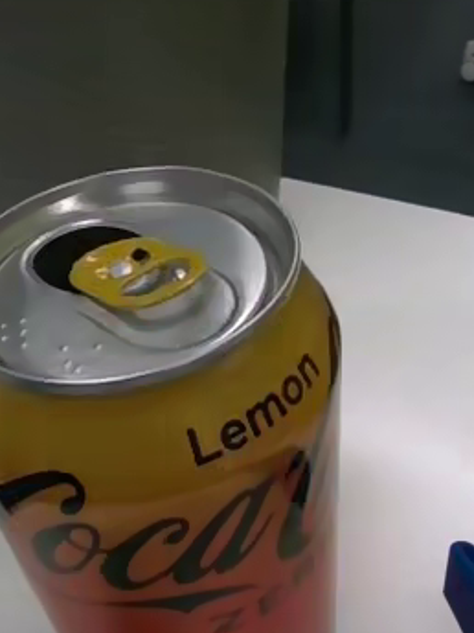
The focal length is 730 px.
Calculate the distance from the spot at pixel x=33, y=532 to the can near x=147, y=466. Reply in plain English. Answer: The distance from the spot at pixel x=33, y=532 to the can near x=147, y=466 is 2.6 centimetres.
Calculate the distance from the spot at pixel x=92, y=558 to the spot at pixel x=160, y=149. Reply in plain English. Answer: The distance from the spot at pixel x=92, y=558 to the spot at pixel x=160, y=149 is 17.0 centimetres.
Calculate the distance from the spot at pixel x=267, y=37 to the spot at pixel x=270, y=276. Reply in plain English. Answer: The distance from the spot at pixel x=267, y=37 to the spot at pixel x=270, y=276 is 17.5 centimetres.
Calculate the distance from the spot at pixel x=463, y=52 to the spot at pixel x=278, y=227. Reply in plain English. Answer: The distance from the spot at pixel x=463, y=52 to the spot at pixel x=278, y=227 is 221.1 centimetres.
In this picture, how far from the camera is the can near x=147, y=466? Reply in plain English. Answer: In this image, the depth of the can near x=147, y=466 is roughly 10.3 centimetres.
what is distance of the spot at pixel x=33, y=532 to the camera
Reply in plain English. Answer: The z-distance from the camera to the spot at pixel x=33, y=532 is 11.3 centimetres.
